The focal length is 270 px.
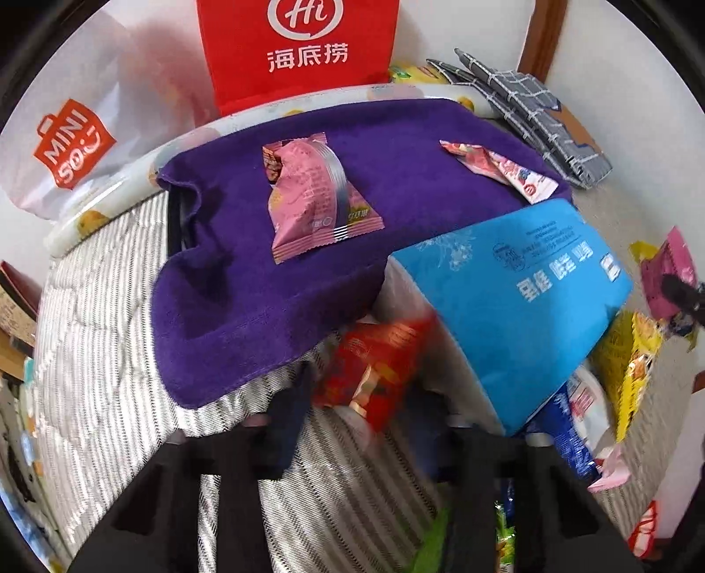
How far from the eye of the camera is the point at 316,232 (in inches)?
6.07

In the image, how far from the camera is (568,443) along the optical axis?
0.084 metres

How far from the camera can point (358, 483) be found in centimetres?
11.3

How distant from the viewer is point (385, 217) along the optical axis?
19.2 cm

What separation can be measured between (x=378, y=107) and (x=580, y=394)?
319mm

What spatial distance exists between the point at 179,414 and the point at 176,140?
0.245 meters

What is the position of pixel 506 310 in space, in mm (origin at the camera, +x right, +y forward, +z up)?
(57, 94, -4)

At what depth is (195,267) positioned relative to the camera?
0.139 meters

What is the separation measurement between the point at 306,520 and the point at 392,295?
0.121 metres

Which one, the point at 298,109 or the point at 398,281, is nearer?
the point at 398,281

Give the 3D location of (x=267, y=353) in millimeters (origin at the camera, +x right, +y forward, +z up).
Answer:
(-44, 124, -25)

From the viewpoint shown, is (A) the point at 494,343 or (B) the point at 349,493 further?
(B) the point at 349,493

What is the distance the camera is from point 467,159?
23.4 cm

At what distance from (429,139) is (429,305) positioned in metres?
0.247

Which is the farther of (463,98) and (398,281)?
(463,98)

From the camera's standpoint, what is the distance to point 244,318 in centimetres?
11.4

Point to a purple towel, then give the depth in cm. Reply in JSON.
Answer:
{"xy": [247, 282], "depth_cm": 16.1}

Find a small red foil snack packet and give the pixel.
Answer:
(375, 366)

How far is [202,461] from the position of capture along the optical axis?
0.050 meters
